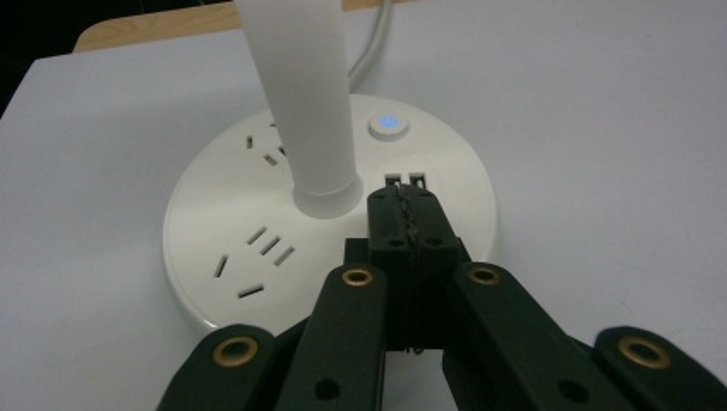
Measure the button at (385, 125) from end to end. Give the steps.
Actual size ≈ 1.6 cm
Edge pixels: (369, 125), (408, 125)
Apparent size = 408 - 369 = 39 px
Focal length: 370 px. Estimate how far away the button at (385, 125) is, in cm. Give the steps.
Distance = focal length * actual size / apparent size = 370 * 1.6 / 39 = 15.2 cm
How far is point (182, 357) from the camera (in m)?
0.128
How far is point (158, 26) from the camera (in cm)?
31.0
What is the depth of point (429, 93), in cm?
21.1
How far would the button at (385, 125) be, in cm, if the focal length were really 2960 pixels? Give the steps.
Distance = focal length * actual size / apparent size = 2960 * 1.6 / 39 = 121.4 cm
